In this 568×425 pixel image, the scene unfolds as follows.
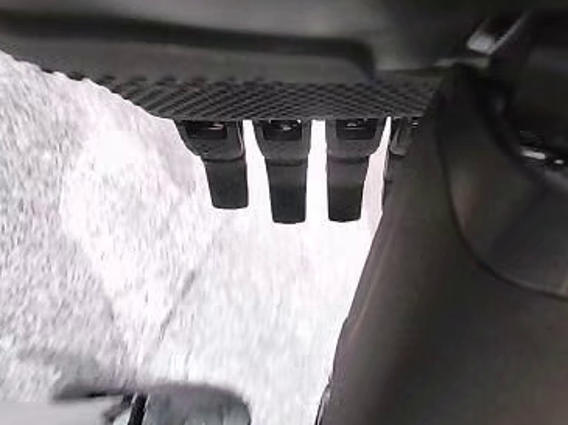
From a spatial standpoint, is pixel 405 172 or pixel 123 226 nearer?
pixel 405 172

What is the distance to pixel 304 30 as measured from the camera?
2.19 inches

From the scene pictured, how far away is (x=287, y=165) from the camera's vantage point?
0.158 meters

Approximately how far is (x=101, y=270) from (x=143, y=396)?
133 millimetres

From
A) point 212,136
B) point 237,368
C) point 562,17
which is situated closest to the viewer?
point 562,17

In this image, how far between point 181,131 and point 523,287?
99mm

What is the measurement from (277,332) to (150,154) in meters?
0.233

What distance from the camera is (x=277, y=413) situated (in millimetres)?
469

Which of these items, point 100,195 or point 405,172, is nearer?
point 405,172

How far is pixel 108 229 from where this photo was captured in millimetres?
492

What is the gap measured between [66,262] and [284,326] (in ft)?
0.737

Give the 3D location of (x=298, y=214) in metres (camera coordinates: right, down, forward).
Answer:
(0.005, 0.001, 0.182)

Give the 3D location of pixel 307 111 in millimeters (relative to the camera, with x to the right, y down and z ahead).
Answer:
(4, -19, 91)

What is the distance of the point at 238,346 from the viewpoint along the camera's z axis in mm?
482

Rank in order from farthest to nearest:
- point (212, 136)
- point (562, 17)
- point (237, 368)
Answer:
point (237, 368), point (212, 136), point (562, 17)

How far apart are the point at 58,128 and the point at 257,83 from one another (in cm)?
49.7

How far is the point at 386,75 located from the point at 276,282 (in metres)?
0.454

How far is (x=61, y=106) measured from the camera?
52.1cm

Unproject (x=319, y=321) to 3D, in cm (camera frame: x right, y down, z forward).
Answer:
(3.9, 11.9, 50.1)

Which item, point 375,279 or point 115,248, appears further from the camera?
point 115,248

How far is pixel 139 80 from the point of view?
7.4 centimetres

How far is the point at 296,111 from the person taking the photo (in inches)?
3.57

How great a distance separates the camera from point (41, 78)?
0.525 m
